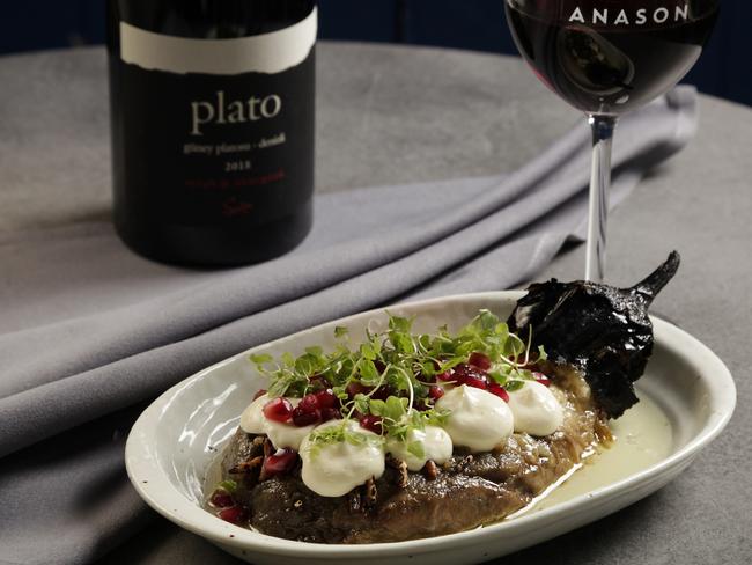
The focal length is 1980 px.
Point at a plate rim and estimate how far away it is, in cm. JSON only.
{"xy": [273, 545], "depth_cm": 61.3}
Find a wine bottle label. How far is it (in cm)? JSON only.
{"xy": [215, 124], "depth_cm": 83.1}
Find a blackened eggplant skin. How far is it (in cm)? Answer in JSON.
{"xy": [596, 330], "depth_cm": 71.7}
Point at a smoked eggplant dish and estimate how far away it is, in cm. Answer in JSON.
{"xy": [435, 419], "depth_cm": 65.1}
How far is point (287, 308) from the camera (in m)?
0.807
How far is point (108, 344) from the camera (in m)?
0.774
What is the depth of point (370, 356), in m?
0.675
